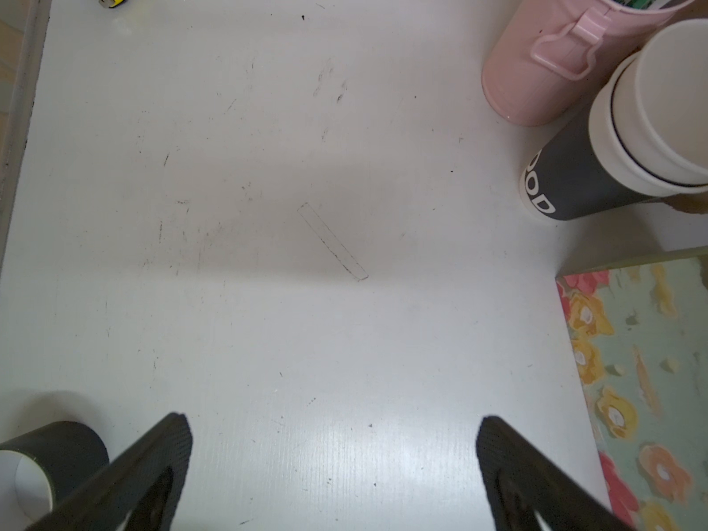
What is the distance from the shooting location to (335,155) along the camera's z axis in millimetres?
292

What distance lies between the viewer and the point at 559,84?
0.254m

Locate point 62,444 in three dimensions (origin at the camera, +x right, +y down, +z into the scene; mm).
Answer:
(-232, 134, 219)

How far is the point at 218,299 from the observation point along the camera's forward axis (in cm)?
26.7

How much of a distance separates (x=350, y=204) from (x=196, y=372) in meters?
0.203

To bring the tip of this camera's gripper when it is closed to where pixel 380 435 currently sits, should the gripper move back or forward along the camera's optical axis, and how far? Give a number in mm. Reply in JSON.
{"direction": "forward", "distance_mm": 166}

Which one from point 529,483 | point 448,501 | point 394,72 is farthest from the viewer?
point 394,72

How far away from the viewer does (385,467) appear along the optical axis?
0.258 meters

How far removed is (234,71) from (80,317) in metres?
0.269

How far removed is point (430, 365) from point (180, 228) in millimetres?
262

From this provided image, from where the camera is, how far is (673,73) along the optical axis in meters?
0.183

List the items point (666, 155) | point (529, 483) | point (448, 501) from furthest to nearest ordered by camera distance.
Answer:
point (448, 501), point (666, 155), point (529, 483)

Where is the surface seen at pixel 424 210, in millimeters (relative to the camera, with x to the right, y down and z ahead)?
(66, -49, 290)

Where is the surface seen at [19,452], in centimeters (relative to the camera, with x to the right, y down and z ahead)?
(-24.2, 12.7, 19.7)

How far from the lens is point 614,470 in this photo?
0.255 m

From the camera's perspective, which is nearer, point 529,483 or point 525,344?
point 529,483

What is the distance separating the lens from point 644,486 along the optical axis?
0.752 feet

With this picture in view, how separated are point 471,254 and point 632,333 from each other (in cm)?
12.0

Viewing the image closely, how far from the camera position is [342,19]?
31.1cm

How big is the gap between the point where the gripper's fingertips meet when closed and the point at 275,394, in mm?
186

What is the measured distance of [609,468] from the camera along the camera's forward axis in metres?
0.260

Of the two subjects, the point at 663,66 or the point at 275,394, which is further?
the point at 275,394

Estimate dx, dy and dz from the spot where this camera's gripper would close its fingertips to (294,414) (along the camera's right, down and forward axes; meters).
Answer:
(-0.047, 0.073, 0.164)

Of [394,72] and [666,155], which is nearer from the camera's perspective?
[666,155]

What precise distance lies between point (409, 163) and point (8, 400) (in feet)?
1.390

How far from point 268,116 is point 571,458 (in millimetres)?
405

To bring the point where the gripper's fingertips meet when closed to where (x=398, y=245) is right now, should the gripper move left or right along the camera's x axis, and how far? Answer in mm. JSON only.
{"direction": "right", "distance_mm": 48}
